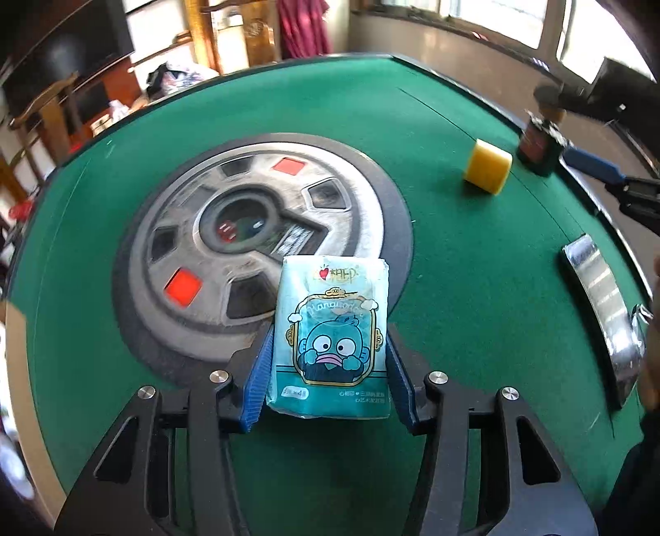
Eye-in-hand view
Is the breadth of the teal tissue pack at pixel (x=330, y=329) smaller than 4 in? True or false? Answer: True
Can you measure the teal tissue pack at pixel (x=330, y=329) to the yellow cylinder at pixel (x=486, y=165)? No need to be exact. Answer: 18 cm
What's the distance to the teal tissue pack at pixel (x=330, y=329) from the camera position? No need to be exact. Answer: 10 cm
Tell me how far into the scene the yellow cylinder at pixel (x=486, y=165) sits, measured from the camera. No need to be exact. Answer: 16 cm
